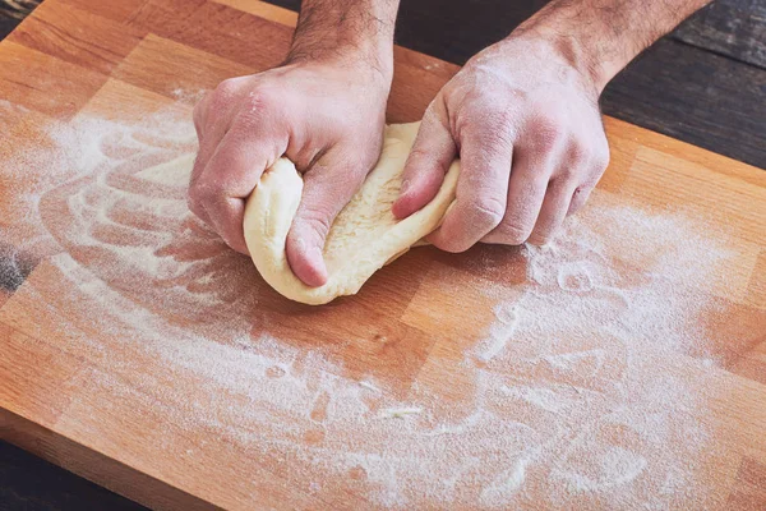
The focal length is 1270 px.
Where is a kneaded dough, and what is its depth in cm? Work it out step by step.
Location: (349, 228)
Endpoints: (252, 256), (456, 182)
Span in pixels = √((456 - 252)² + (256 - 182)²) = 217 px
Real span ≈ 15.5 cm
Depth = focal length · real span / span in pixels = 1270 · 15.5 / 217 = 90.7 cm
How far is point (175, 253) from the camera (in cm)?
94.6
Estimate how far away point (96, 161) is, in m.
0.996
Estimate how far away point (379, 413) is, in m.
0.875
